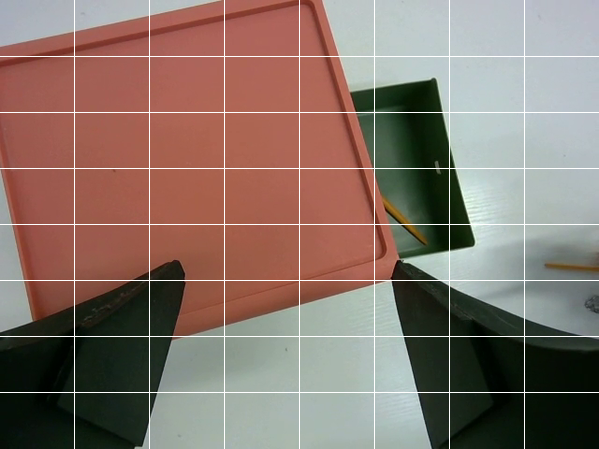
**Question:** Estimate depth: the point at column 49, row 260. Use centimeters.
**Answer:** Around 19.8 cm

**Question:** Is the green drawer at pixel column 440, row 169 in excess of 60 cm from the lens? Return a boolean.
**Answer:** False

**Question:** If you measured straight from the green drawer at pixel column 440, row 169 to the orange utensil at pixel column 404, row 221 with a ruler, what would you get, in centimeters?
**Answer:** Around 7.2 cm

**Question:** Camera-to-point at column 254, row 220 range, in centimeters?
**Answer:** Around 20.8 cm

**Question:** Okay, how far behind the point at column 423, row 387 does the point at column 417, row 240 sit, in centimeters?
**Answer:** Around 31.8 cm

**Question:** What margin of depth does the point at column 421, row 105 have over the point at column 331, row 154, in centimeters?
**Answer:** Around 20.2 cm

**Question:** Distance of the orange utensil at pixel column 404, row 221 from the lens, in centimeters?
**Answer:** Around 43.2 cm

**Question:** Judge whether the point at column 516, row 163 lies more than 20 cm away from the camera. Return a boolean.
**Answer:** True

